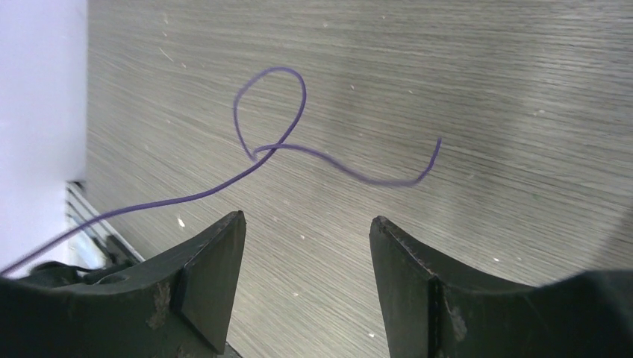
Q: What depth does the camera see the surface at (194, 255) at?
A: Relative to the camera, the surface at (194, 255) sits at a depth of 9.5cm.
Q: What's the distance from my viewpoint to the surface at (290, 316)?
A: Relative to the camera, the surface at (290, 316) sits at a depth of 30.2cm.
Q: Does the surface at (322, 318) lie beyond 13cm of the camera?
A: Yes
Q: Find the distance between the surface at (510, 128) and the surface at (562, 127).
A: The real-world distance between the surface at (510, 128) and the surface at (562, 127) is approximately 2.3cm.
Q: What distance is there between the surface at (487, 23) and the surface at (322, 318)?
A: The distance separating the surface at (487, 23) and the surface at (322, 318) is roughly 24.7cm.
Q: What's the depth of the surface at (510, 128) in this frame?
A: The surface at (510, 128) has a depth from the camera of 17.8cm.
